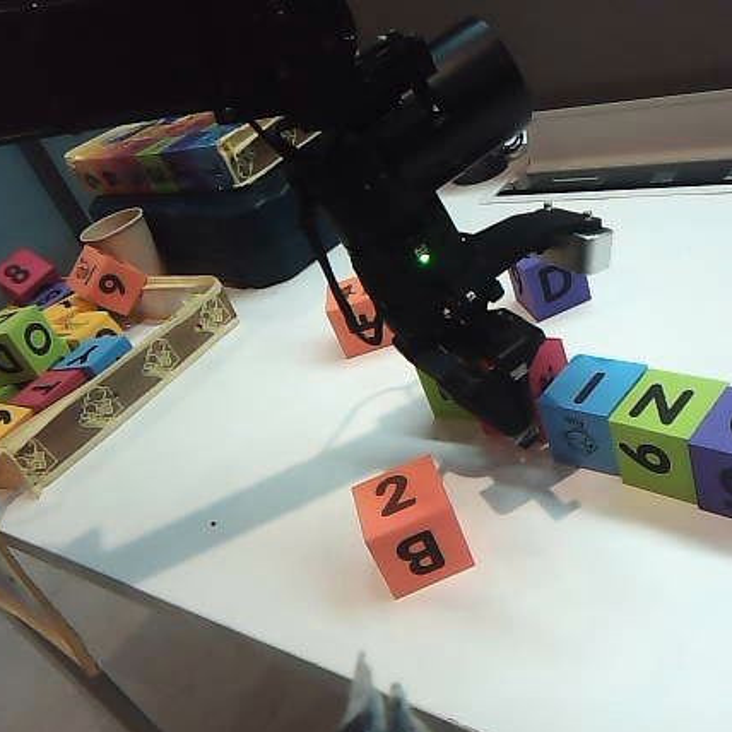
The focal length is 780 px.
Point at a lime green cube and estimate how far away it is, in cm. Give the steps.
Position in the image: (655, 419)
Edge pixels: (644, 487), (675, 374)
Size in the image = sqrt((675 - 644)**2 + (487 - 374)**2) = 117 px
Real size ~ 6.8 cm
Depth = focal length * real size / size in the image = 780 * 6.8 / 117 = 45.3 cm
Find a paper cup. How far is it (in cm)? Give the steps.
Position in the image: (120, 235)
Edge pixels: (119, 258), (143, 211)
Size in the image = sqrt((143 - 119)**2 + (258 - 211)**2) = 53 px
Real size ~ 6.1 cm
Depth = focal length * real size / size in the image = 780 * 6.1 / 53 = 89.8 cm
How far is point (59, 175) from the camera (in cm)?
307.8
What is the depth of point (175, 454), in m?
0.64
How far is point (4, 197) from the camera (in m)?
2.89
